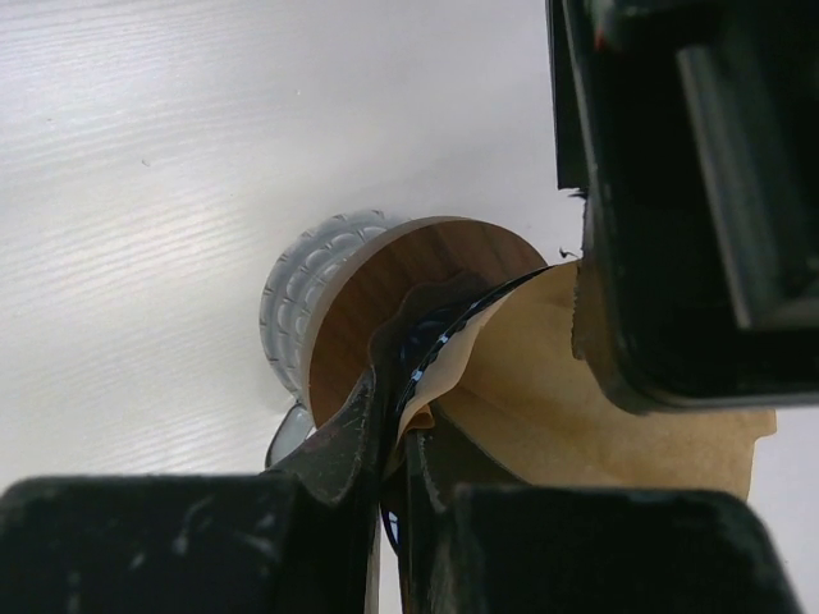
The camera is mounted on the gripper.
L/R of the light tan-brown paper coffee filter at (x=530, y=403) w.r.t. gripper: right
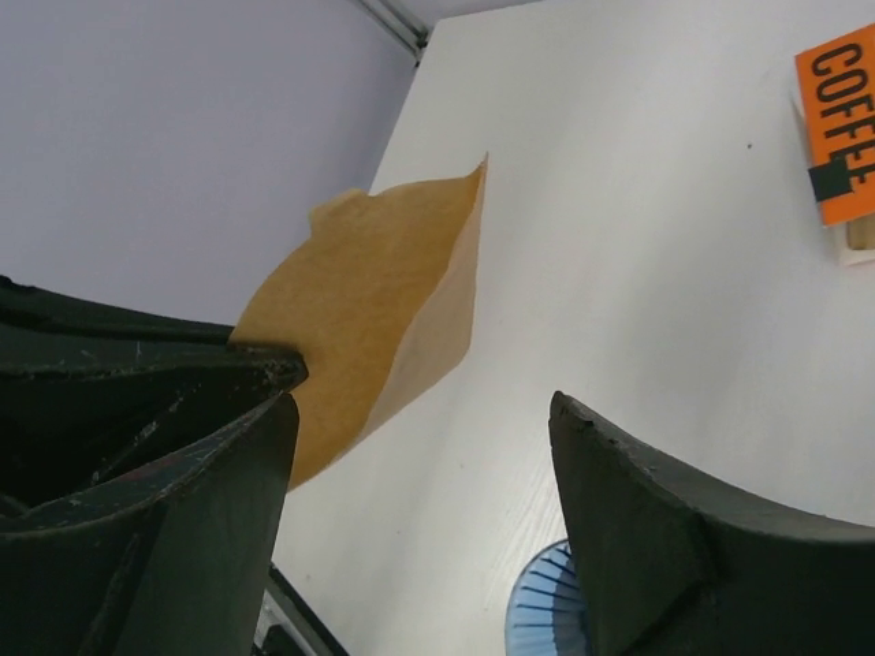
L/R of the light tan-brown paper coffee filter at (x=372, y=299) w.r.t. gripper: left
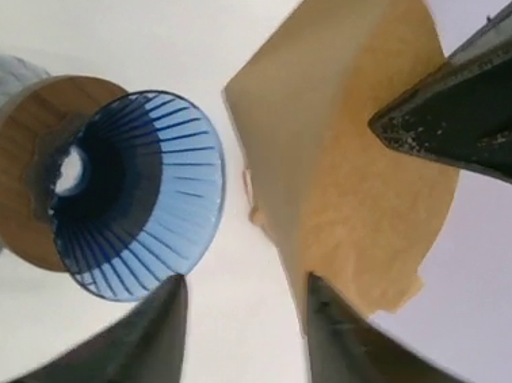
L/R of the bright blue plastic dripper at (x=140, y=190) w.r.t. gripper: left
